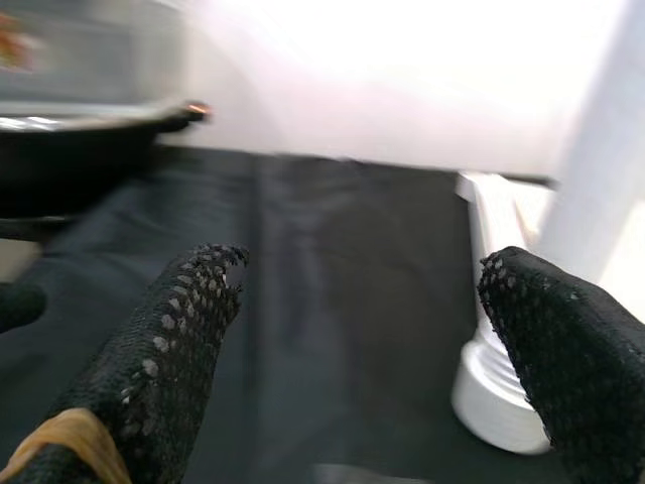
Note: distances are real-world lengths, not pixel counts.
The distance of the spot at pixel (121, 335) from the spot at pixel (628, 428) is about 7.8 cm.
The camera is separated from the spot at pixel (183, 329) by 7.0 cm.
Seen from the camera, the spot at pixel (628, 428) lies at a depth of 6.1 cm.
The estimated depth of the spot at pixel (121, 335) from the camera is 6.3 cm.
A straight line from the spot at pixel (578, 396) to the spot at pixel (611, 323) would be 1.4 cm long.
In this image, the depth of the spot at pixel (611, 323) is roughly 6.4 cm.
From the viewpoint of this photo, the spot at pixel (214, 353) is 8.1 cm away.
